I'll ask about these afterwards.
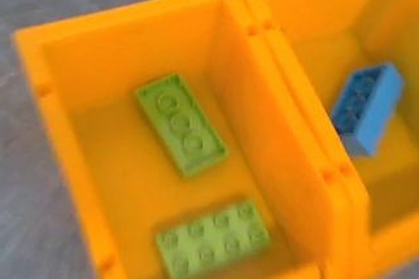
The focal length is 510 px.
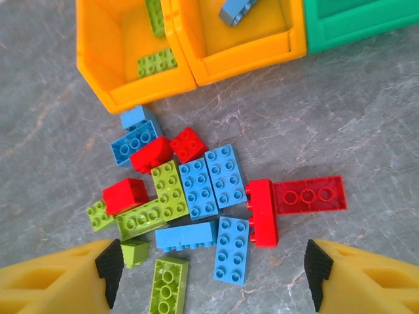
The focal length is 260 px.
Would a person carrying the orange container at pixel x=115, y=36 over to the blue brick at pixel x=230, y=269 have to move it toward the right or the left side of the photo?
Right.
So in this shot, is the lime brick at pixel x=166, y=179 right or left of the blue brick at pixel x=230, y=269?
Left.
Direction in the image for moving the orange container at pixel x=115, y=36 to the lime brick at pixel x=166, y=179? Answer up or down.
Down.
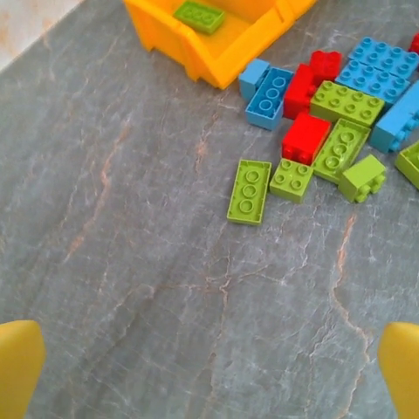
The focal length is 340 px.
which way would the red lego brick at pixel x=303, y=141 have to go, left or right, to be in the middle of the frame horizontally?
Left.
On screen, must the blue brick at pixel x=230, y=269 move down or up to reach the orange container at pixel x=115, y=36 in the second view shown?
Up.
